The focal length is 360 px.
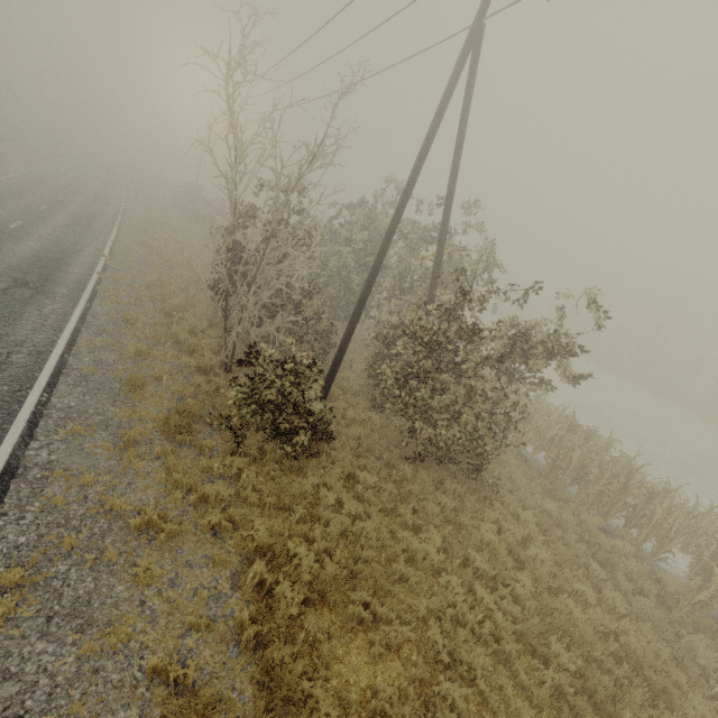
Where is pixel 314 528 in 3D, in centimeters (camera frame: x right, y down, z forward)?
(-86, 331, 700)

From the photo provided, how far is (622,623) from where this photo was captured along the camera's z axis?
7.23 metres

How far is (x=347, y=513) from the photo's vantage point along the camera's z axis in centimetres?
769

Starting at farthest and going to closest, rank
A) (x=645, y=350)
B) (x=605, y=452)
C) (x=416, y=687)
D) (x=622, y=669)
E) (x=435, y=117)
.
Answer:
(x=645, y=350)
(x=605, y=452)
(x=435, y=117)
(x=622, y=669)
(x=416, y=687)

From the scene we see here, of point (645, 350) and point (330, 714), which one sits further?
point (645, 350)

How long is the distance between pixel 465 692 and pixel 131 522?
563cm

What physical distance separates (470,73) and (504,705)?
41.0 feet

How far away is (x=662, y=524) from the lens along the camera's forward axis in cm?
1001

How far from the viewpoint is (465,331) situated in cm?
743

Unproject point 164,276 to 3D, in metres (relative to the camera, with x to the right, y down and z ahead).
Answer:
(-9.17, -3.89, 16.92)

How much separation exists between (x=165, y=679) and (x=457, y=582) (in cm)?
502

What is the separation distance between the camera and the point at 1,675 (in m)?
3.91

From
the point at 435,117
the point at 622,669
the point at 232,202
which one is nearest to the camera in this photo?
the point at 622,669

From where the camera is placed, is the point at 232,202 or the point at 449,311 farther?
the point at 232,202

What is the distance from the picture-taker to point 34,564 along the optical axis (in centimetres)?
495

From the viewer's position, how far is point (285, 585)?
533cm

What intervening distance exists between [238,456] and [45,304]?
29.1ft

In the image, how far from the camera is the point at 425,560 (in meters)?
6.99

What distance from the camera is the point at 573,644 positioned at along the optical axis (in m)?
6.59

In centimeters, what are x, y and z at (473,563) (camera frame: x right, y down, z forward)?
(238, 424, 743)

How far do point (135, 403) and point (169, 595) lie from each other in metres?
5.00

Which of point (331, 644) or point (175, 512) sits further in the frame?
point (175, 512)

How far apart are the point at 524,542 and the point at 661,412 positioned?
2890cm
